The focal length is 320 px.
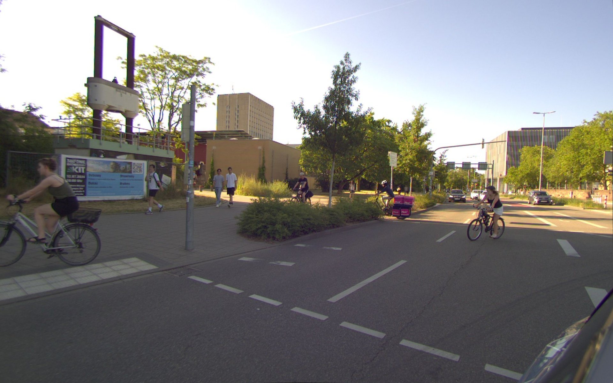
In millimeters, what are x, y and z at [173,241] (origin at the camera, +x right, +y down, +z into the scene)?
(-3072, 1226, 7528)

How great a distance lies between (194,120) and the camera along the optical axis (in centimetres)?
733

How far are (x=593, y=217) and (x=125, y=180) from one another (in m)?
24.0

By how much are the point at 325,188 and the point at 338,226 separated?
3000 centimetres

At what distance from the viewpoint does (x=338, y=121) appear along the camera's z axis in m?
11.5

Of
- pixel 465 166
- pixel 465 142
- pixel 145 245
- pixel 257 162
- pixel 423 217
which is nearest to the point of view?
pixel 145 245

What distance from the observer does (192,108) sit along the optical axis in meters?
6.88

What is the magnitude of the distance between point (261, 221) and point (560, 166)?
88957 millimetres

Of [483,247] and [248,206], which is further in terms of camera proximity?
[248,206]

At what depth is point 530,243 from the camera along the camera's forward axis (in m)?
8.63

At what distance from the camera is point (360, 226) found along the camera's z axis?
11729mm

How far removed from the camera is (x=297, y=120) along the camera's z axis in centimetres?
1142

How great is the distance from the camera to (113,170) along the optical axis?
13.8 m

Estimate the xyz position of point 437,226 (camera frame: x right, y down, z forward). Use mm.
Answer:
(5197, 1437, 12201)

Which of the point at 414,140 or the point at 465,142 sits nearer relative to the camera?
the point at 414,140

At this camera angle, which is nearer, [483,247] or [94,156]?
[483,247]

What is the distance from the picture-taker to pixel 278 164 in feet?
127

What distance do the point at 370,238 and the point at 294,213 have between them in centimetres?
227

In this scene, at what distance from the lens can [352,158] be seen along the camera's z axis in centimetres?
3007

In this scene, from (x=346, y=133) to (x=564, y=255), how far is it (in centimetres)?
745

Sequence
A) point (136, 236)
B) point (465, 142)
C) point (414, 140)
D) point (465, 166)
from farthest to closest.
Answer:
point (465, 166) > point (465, 142) > point (414, 140) > point (136, 236)

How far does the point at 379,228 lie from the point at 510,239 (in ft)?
12.8

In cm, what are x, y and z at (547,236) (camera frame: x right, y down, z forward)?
(767, 147, 993)
